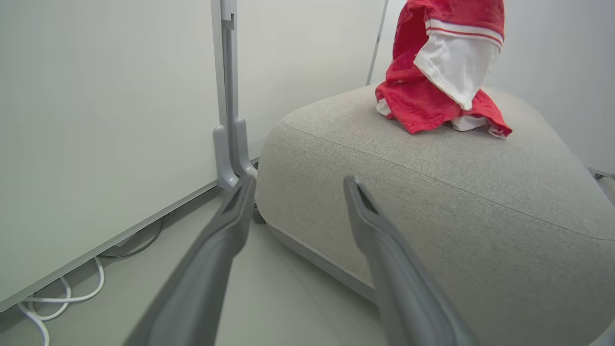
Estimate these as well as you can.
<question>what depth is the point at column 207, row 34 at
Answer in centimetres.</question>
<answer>50.3</answer>
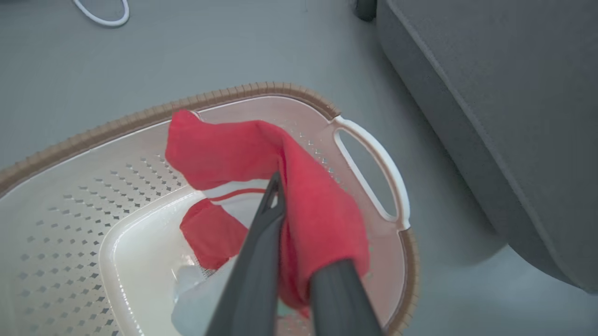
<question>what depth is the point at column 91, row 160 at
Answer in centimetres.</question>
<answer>17.1</answer>
